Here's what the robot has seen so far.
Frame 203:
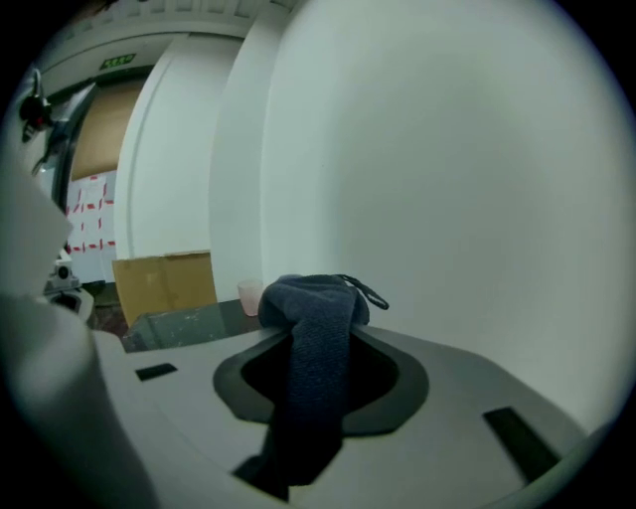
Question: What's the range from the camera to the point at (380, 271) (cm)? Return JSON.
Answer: {"estimate_cm": 16.5}

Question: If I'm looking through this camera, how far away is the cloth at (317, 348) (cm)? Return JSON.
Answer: {"estimate_cm": 8.1}

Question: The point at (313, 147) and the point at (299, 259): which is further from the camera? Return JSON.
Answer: {"estimate": "point at (299, 259)"}

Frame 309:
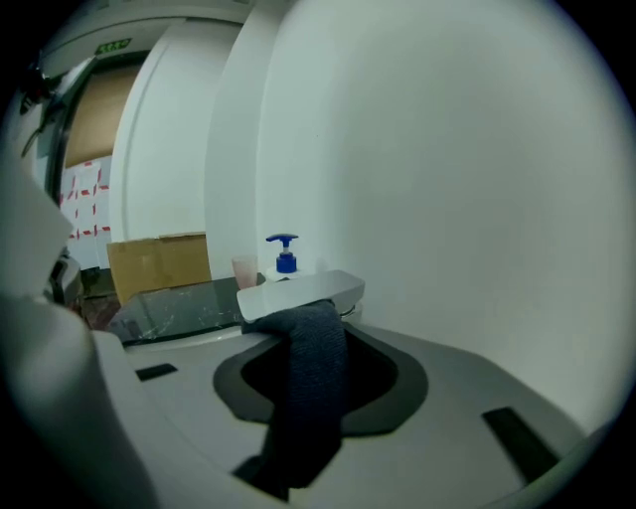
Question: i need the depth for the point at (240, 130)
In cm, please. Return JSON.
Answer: {"estimate_cm": 47.3}

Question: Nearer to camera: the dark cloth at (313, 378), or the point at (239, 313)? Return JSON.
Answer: {"estimate": "dark cloth at (313, 378)"}

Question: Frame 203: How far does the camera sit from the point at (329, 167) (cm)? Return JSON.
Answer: {"estimate_cm": 22.4}

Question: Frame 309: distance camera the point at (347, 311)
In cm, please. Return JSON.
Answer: {"estimate_cm": 12.6}

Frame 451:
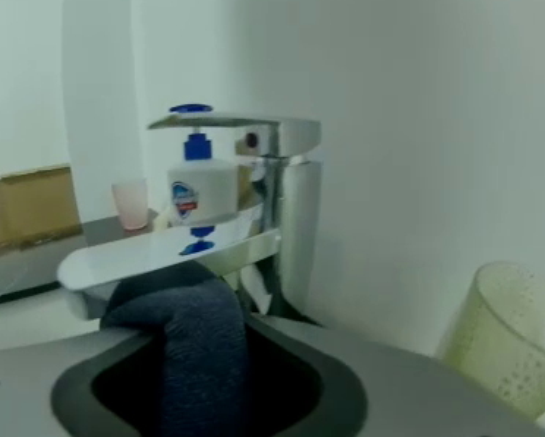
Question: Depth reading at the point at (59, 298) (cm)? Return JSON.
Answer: {"estimate_cm": 19.4}

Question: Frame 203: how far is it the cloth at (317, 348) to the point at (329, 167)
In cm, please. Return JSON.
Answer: {"estimate_cm": 24.2}

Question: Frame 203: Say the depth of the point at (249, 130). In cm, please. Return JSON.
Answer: {"estimate_cm": 50.9}

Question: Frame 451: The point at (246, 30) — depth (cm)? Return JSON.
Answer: {"estimate_cm": 20.5}

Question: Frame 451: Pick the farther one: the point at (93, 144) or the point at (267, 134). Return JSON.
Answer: {"estimate": "point at (93, 144)"}

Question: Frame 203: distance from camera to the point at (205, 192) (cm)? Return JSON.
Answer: {"estimate_cm": 72.7}

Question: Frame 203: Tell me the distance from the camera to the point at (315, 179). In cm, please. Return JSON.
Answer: {"estimate_cm": 25.7}

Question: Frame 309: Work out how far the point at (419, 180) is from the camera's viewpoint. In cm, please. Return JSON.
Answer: {"estimate_cm": 11.9}

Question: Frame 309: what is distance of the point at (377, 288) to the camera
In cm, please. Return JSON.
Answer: {"estimate_cm": 17.5}

